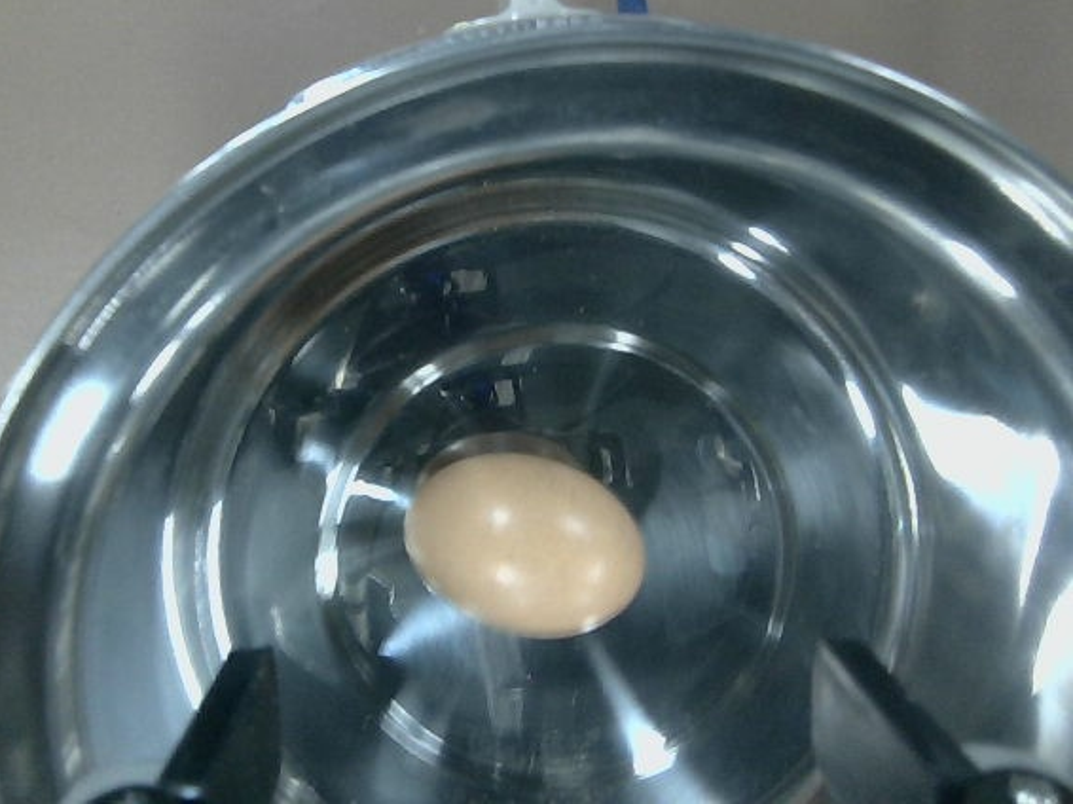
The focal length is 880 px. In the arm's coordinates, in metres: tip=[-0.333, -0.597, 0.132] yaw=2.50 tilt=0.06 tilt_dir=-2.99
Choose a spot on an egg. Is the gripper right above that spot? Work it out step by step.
Egg: pixel (518, 537)
Going straight down, the gripper lands at: (514, 577)
Gap right in the picture ≈ 0.001 m
Gap up in the picture ≈ 0.008 m
Picture right, in the arm's axes = (cos(yaw), sin(yaw)) = (cos(2.50), sin(2.50)) = (-0.801, 0.598)
Picture up, in the arm's axes = (-sin(yaw), cos(yaw)) = (-0.598, -0.801)
Move = gap right × picture right + gap up × picture up = 0.001 × (-0.801, 0.598) + 0.008 × (-0.598, -0.801) = (-0.006, -0.006) m
New position = tip + move = (-0.333, -0.597) + (-0.006, -0.006) = (-0.339, -0.603) m
Distance to move = √((-0.006)² + (-0.006)²) = 0.008 m
Lined up (within 0.02 m)? 0.008 < 0.02, so yes
